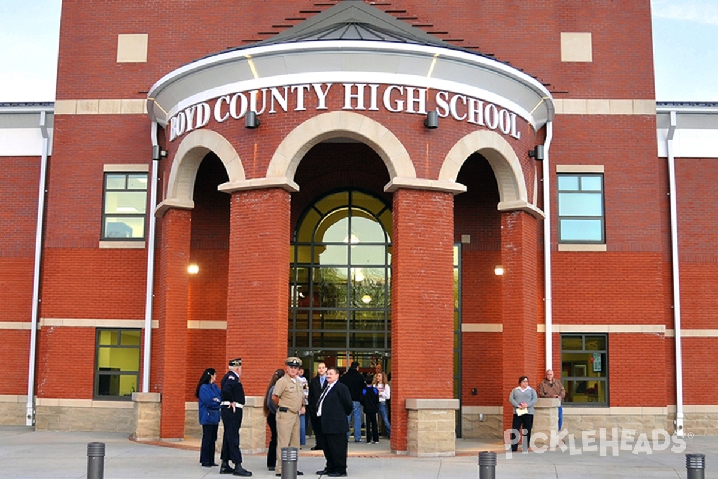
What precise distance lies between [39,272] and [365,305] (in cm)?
864

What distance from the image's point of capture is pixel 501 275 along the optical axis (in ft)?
68.4

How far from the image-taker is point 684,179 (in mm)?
22875

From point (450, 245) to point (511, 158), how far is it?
2.75 m

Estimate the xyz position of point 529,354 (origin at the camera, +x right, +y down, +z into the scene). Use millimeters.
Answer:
(3643, 2452, 19125)

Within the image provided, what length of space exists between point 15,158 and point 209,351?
7925mm

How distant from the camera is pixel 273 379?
14875mm

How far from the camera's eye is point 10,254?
76.9 feet

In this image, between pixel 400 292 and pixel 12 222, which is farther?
pixel 12 222

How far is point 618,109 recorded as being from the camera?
22000 mm

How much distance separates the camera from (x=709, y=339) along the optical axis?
22344mm

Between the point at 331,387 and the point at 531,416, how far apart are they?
19.1 feet

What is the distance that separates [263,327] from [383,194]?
5700mm

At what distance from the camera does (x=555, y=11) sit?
22.4m

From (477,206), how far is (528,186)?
6.29 ft

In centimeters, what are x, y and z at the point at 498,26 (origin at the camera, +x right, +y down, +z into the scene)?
(350, -532, 2236)

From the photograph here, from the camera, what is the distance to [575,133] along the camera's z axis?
21906 mm

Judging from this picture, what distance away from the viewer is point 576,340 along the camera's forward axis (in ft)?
70.2

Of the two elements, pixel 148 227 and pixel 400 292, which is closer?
pixel 400 292

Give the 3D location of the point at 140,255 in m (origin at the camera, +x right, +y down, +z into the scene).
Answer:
(-5.28, 0.40, 21.58)
